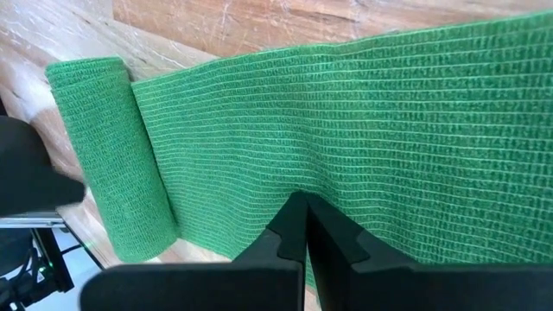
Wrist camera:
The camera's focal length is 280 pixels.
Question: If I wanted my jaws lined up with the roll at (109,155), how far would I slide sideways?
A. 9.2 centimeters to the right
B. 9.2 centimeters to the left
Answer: B

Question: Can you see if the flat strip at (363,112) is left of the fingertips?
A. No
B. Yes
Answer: A

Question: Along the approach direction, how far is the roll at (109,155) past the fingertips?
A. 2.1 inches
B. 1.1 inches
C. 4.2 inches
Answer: B

